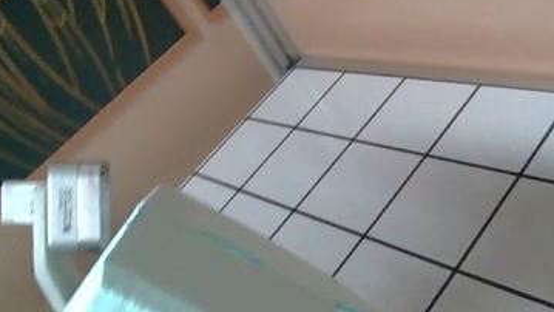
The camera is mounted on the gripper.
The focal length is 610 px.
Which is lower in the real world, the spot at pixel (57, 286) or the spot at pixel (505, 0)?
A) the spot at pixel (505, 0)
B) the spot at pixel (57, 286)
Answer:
A) the spot at pixel (505, 0)
